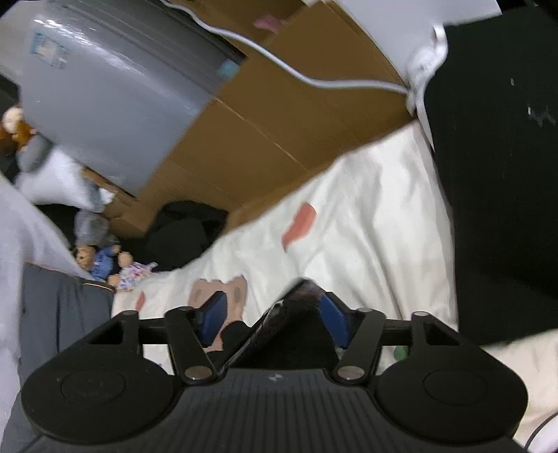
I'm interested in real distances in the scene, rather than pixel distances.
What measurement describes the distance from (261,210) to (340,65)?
33.5cm

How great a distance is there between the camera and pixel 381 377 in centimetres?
5.3

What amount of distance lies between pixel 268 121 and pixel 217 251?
0.28m

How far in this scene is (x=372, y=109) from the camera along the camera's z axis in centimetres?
31.4

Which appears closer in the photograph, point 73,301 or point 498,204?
point 498,204

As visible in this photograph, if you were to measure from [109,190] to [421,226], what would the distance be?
86.6 centimetres

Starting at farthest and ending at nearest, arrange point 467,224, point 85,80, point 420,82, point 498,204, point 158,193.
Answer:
point 158,193 > point 85,80 > point 420,82 > point 467,224 > point 498,204

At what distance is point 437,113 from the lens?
19.7cm

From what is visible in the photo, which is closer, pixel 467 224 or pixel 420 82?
pixel 467 224

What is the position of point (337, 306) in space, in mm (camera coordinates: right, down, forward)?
(27, 31, 112)

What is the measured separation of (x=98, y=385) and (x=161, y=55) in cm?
62.6

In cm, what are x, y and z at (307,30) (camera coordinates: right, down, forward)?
(3.4, -24.1, 22.9)

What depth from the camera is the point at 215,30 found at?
0.26 metres

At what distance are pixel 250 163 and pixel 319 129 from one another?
16.3cm

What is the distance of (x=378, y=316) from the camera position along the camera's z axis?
9.0cm

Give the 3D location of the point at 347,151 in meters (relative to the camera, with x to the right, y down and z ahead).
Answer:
(0.114, -0.140, 0.398)

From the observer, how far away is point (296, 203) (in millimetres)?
403

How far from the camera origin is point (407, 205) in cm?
24.5

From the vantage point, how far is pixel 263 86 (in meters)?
0.32

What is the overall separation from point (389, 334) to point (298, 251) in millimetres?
263

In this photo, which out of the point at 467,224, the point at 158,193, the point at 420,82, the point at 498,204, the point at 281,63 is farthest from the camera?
the point at 158,193

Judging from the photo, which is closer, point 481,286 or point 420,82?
point 481,286

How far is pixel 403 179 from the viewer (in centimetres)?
26.0
